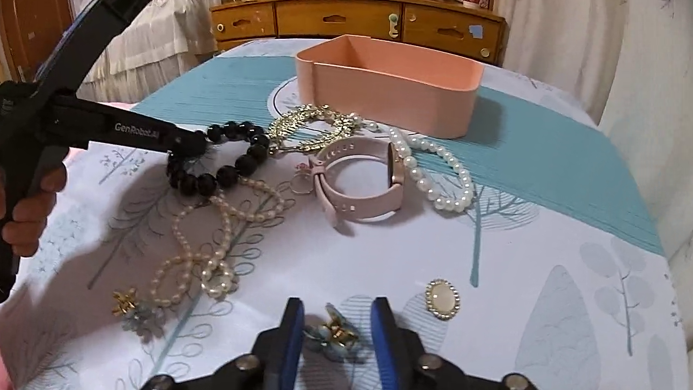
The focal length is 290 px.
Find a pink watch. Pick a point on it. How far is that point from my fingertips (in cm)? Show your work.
Where the fingertips would meet: at (339, 310), depth ≈ 12.9 cm
Pink watch: at (339, 205), depth ≈ 16.0 cm
Forward = object depth - fingertip depth = 16.0 - 12.9 = 3.1 cm
Right of the fingertips ≈ 0.0 cm
Down from the fingertips ≈ -5.0 cm
Straight-line distance = √(forward² + right² + down²) = √(3.1² + 0.0² + (-5.0)²) = 5.9 cm
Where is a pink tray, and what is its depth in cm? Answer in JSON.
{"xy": [414, 88], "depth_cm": 20.4}
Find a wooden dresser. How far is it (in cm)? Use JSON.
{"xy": [451, 28], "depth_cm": 75.5}
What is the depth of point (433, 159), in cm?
20.8
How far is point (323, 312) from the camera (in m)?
0.13
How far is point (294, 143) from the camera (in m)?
0.22
